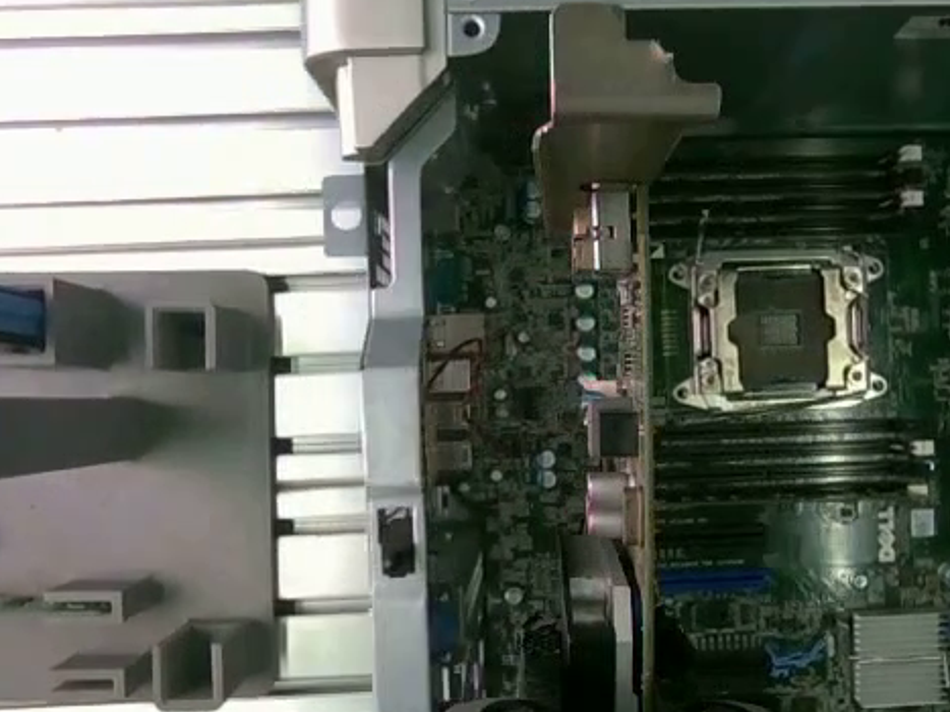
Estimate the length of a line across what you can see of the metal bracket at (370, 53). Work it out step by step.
Actual size ≈ 4.1 cm
Edges: (304, 53), (444, 53)
Apparent size = 444 - 304 = 140 px
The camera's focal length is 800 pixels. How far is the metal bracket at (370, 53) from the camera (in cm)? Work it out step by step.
Depth = focal length × actual size / apparent size = 800 × 4.1 / 140 = 23.4 cm
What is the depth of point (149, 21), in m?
0.387
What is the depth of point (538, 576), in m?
0.379
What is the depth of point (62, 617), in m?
0.361
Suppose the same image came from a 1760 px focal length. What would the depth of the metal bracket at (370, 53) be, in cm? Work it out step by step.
Depth = focal length × actual size / apparent size = 1760 × 4.1 / 140 = 51.5 cm
